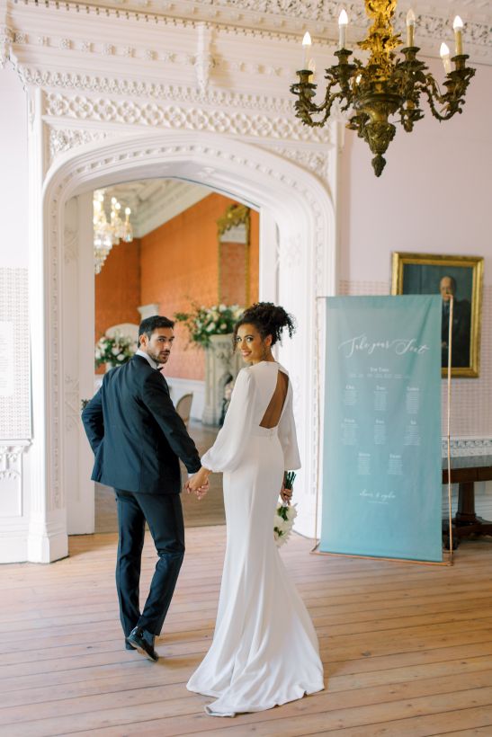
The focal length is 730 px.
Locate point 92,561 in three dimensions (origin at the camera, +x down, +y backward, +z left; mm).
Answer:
(1595, -6047, 1272)

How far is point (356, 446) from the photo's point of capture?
6207 millimetres

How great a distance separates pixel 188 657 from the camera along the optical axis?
4074mm

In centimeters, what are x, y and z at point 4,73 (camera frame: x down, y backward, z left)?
(-242, -599, 198)

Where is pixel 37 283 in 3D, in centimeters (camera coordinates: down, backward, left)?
(-70, -605, 173)

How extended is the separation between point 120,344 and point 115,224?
3078mm

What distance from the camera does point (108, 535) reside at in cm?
692

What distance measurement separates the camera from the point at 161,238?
19.1 metres

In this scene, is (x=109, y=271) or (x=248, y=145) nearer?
(x=248, y=145)

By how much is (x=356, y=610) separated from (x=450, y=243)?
12.8 feet

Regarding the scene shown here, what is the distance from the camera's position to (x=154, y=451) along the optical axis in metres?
3.91

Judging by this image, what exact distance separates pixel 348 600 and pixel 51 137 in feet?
14.3

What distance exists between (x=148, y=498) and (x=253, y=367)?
94 centimetres

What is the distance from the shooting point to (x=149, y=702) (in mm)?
3531

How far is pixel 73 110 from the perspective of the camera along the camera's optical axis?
616cm

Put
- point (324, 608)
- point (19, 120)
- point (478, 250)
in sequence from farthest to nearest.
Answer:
point (478, 250) → point (19, 120) → point (324, 608)

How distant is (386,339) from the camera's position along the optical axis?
615 cm

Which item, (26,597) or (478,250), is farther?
(478,250)

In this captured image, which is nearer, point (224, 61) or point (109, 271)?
point (224, 61)

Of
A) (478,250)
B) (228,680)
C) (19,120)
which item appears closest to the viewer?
(228,680)

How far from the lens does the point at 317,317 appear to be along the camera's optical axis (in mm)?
6883

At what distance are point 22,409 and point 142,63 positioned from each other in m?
3.13

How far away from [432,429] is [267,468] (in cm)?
277
